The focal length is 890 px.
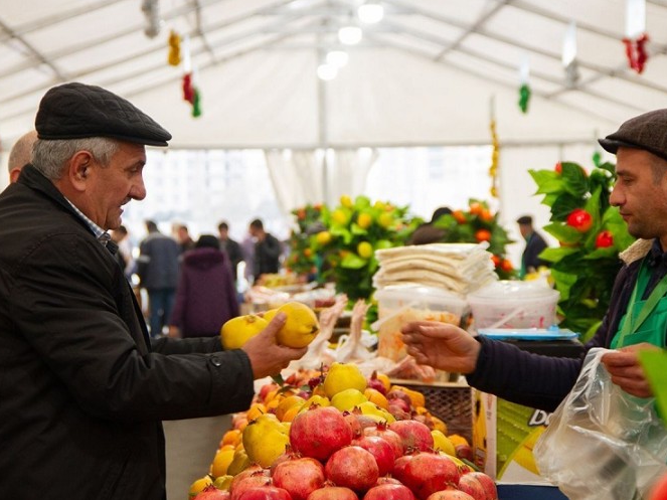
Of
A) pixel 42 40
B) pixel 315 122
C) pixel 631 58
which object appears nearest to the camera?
pixel 631 58

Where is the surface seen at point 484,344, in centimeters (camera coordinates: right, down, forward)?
(37, 23, 219)

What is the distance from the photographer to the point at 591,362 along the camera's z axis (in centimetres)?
209

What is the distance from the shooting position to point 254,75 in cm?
1666

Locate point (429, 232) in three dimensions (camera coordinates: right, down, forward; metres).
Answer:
(0.53, -0.09, 4.93)

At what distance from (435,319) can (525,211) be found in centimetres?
1413

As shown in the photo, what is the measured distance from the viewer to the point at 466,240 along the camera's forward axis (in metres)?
5.12

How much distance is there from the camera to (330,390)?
2490 millimetres

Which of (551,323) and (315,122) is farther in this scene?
(315,122)

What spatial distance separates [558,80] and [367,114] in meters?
3.68

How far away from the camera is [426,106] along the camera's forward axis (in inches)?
661

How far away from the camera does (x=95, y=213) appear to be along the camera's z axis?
1.80m

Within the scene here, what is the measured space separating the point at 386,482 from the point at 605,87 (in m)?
13.8

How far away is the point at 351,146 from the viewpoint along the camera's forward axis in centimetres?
1698

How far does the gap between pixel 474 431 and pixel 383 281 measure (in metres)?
1.47

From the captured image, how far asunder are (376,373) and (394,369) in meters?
0.40

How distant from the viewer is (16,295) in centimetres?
161

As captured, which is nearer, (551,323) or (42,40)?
(551,323)

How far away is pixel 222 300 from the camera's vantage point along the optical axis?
8.69 meters

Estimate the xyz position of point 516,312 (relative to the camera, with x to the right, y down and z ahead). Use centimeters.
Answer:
(64, 22, 314)

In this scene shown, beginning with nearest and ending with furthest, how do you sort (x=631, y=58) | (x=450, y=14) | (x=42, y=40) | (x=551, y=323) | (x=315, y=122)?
1. (x=551, y=323)
2. (x=631, y=58)
3. (x=42, y=40)
4. (x=450, y=14)
5. (x=315, y=122)

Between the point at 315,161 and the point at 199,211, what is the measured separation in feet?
8.20

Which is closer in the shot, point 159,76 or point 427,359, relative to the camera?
point 427,359
